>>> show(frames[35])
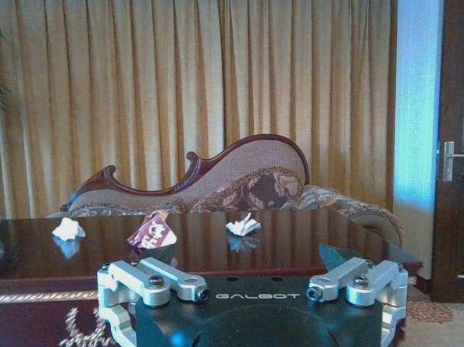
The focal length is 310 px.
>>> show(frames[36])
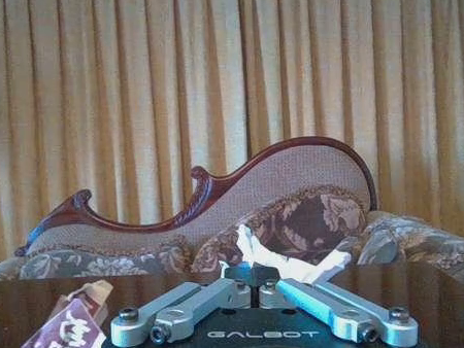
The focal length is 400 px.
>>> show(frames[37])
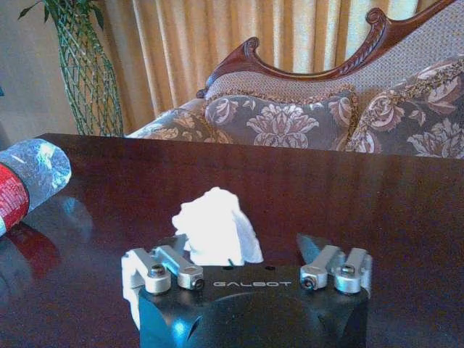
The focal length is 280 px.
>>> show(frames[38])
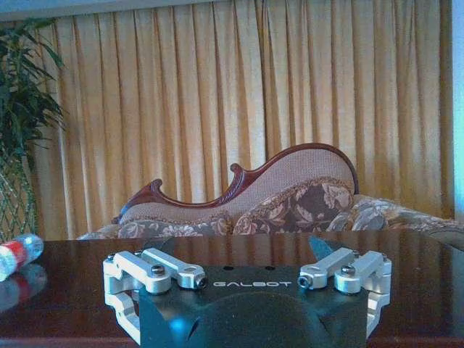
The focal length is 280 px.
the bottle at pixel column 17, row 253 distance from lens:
0.59 m
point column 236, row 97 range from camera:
2.45 m
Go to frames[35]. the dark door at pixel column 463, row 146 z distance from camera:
1.79 m
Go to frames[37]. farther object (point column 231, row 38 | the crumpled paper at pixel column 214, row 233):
Point column 231, row 38
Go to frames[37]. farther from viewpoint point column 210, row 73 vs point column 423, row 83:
Point column 210, row 73
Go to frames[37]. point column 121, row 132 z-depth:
1.92 m
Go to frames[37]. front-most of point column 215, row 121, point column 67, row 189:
Point column 67, row 189
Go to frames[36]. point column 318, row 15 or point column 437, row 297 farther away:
Point column 318, row 15
